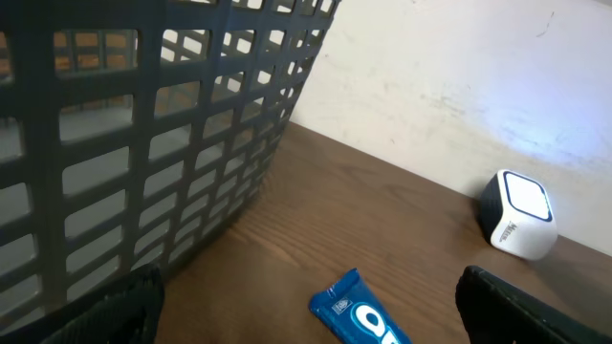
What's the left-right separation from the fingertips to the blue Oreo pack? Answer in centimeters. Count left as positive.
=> -3.6
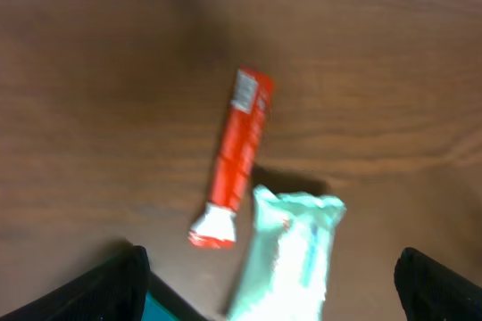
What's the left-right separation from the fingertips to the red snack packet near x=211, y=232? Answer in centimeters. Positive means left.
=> 4.5
